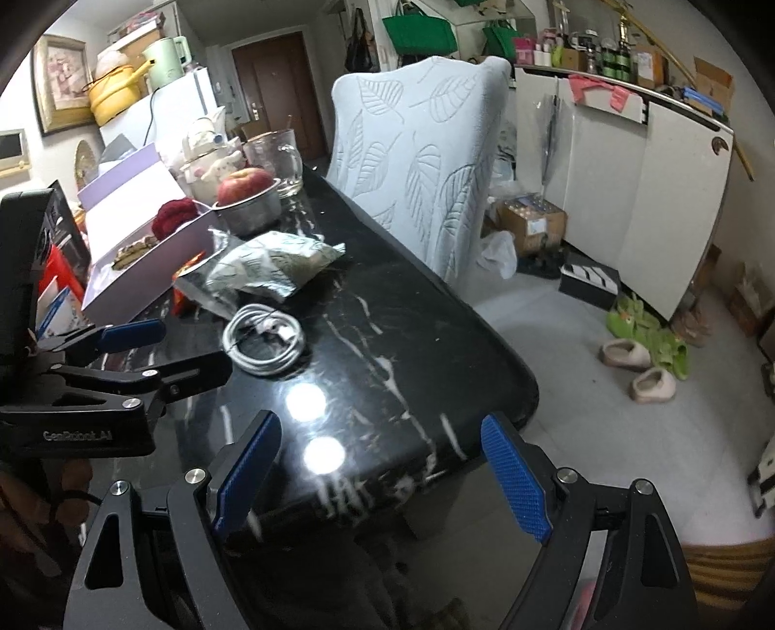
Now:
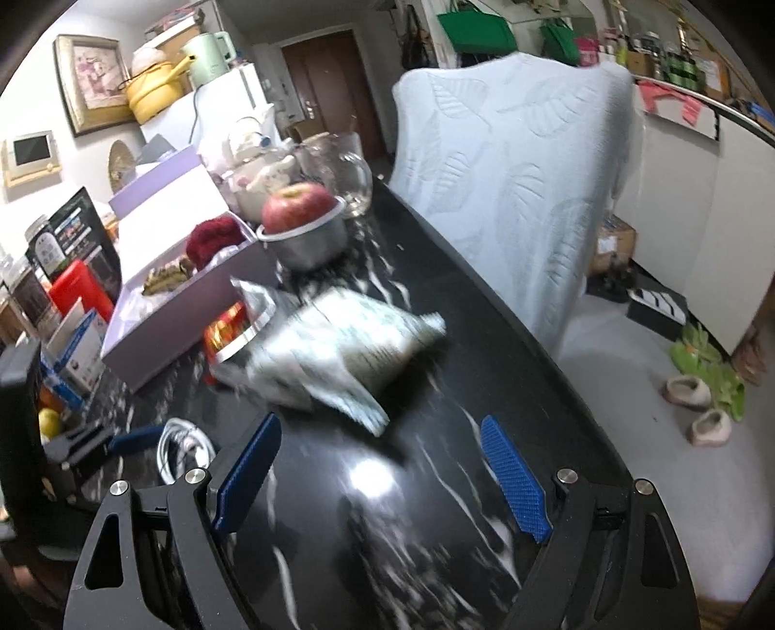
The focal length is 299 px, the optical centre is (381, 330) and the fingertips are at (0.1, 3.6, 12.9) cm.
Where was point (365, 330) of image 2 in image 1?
[287, 248]
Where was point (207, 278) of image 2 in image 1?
[171, 240]
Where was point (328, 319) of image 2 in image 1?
[262, 244]
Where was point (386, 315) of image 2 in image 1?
[302, 240]
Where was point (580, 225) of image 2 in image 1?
[466, 185]
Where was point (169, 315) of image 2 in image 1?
[140, 272]
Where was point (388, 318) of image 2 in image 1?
[303, 241]
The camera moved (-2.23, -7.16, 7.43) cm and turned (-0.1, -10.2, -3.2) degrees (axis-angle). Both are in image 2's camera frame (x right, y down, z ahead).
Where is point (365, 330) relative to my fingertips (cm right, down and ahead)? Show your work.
Match in image 1: (287, 248)
Lens distortion: too large to triangulate
Depth ~ 16.9 cm
Right of the camera = (x - centre x) * depth / focal length = (365 - 381) * 16.9 / 299 = -0.9 cm
Down from the camera = (y - centre y) * depth / focal length = (330 - 330) * 16.9 / 299 = 0.0 cm
Offset = (right, down, depth) - fingertips = (-0.9, 0.0, 16.9) - (0.1, 3.6, 12.9) = (-1.0, -3.6, 4.0) cm
If I closed now, would that point be between the fingertips? no
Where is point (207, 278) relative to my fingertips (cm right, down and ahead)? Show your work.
Match in image 1: (171, 240)
Lens distortion: too large to triangulate
Depth ~ 25.3 cm
Right of the camera ~ -17.0 cm
Down from the camera ~ -5.1 cm
Offset = (right, down, depth) - fingertips = (-17.0, -5.1, 25.3) - (0.1, 3.6, 12.9) = (-17.1, -8.7, 12.4) cm
If I closed now, would that point be between the fingertips? no
